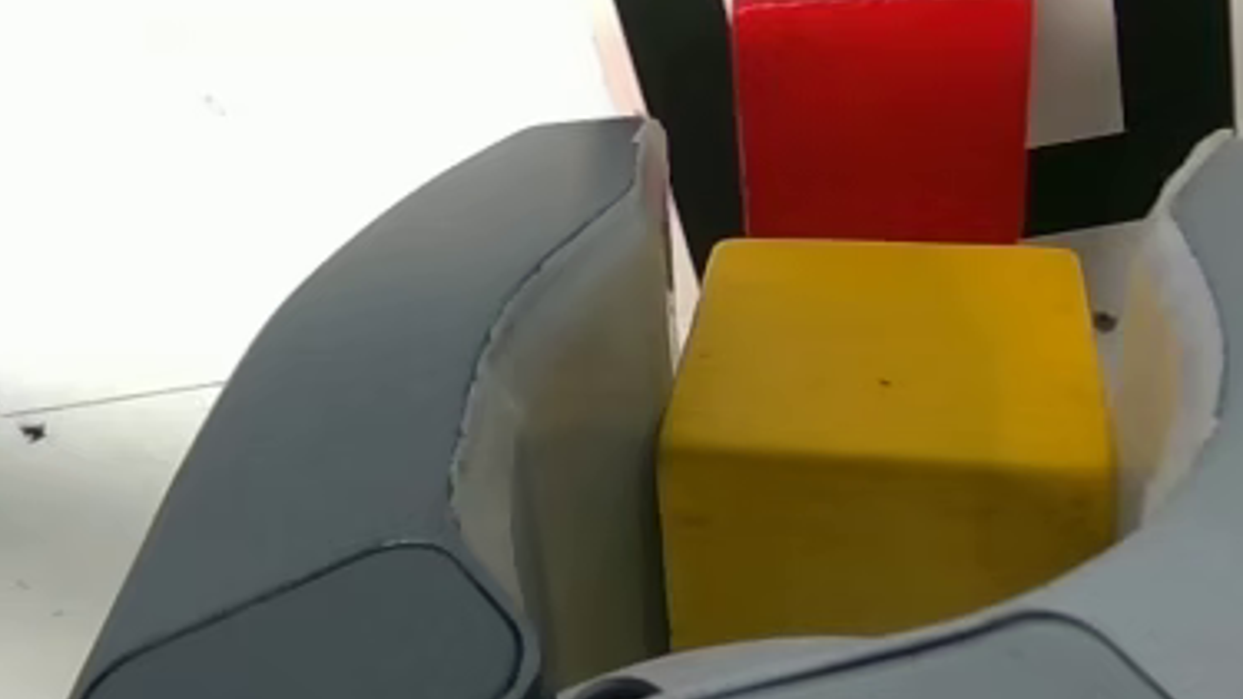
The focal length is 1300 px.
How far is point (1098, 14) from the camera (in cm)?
20.9
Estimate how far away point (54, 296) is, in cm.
26.3
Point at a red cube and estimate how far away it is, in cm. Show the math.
Position in the image: (883, 18)
Edges: (737, 69), (1029, 69)
Apparent size = 1029 - 737 = 292 px
True size: about 3.9 cm
Depth = focal length * true size / apparent size = 1300 * 3.9 / 292 = 17.4 cm
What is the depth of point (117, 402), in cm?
27.7
